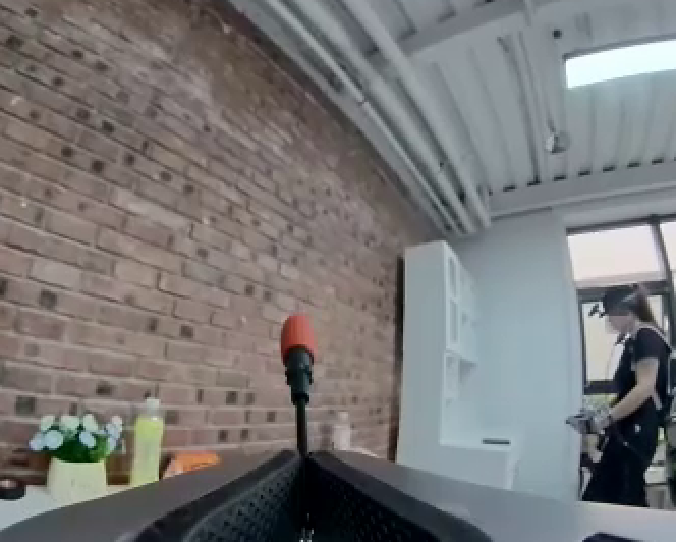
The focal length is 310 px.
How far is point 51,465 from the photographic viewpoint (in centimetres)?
37.8

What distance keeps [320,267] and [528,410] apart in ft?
7.382

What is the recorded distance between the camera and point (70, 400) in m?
0.487

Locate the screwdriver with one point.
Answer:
(298, 373)

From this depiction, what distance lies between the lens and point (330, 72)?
1520 millimetres

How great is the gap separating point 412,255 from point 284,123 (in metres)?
1.095

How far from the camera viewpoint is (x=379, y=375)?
1617 millimetres

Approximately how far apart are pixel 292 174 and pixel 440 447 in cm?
151.6

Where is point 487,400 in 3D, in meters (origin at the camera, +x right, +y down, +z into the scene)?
(1.319, 1.086, 2.440)

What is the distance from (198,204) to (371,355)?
1.126 m

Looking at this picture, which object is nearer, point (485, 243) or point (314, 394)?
point (314, 394)

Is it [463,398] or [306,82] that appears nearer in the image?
[306,82]

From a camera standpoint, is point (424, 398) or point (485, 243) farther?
point (485, 243)

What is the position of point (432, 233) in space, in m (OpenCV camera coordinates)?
(0.853, -0.344, 2.773)

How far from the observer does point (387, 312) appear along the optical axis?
179.0 cm

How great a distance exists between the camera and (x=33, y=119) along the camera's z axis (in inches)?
19.28

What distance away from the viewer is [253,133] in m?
1.098

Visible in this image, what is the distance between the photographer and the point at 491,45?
5.171 ft
